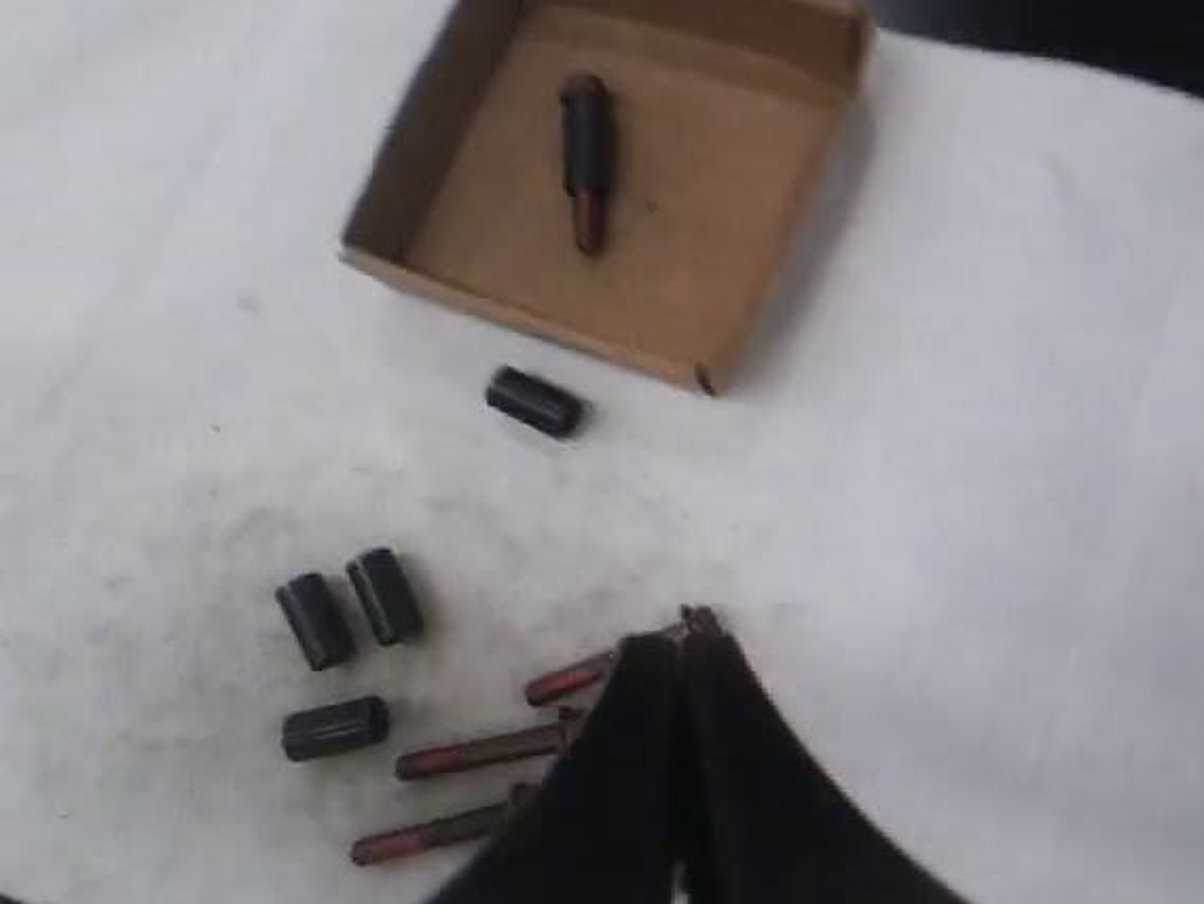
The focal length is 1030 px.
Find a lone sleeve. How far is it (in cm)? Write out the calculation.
Pixel: (534, 403)
Endpoints: (492, 381), (579, 424)
Apparent span = sqrt((579 - 492)**2 + (424 - 381)**2) = 97 px
Real span ~ 3.8 cm
Distance from the camera = focal length * real span / apparent span = 1030 * 3.8 / 97 = 40.4 cm
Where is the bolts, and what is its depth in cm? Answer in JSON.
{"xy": [483, 756], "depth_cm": 38.2}
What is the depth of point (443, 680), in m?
0.397
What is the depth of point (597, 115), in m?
0.427
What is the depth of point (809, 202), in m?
0.400
